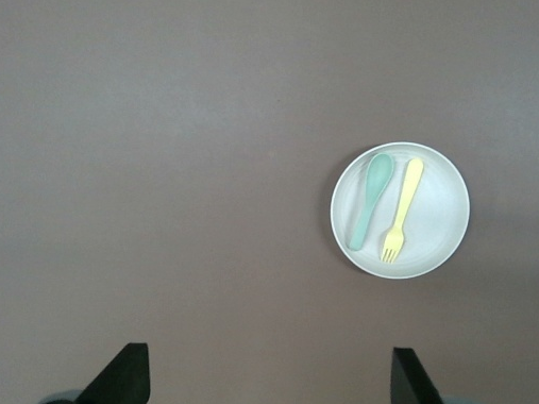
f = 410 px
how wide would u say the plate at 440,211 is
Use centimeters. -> 20.6 centimeters.
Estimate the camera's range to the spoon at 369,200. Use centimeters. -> 60.8 centimeters.
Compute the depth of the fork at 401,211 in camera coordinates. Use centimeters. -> 61.2 centimeters.
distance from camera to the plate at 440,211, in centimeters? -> 61.4 centimeters.
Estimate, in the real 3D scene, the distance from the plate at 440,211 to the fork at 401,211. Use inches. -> 2.4 inches.
